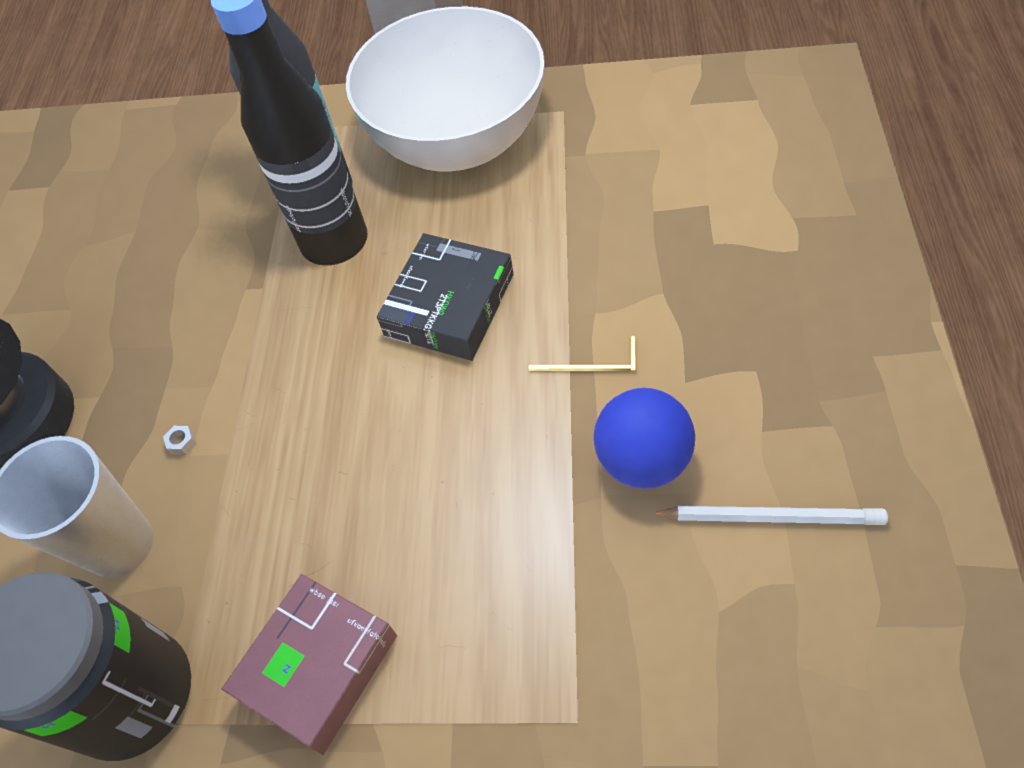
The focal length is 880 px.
(1) Determine the distance from pixel (14, 717) to the nut at (175, 436). (in millimetres)
Solution: 252 mm.
(2) Is the separation between the cup at (57, 493) and the camera under 1000 mm?
Solution: Yes.
(3) In this picture, how far from the camera is pixel (263, 66) (millimetres)?
Solution: 587 mm.
(4) Is it the case that pixel (14, 717) is closer to the camera than pixel (776, 210)?
Solution: Yes.
(5) how far the cup at (57, 493) from pixel (263, 66)
(in millimetres)
Solution: 316 mm.
(6) What distance separates pixel (391, 678) from the camera (millimetres)?
Solution: 553 mm.
(7) Tell me how far it is between pixel (364, 469) and the box at (446, 296). (in millimetres)
Solution: 145 mm.
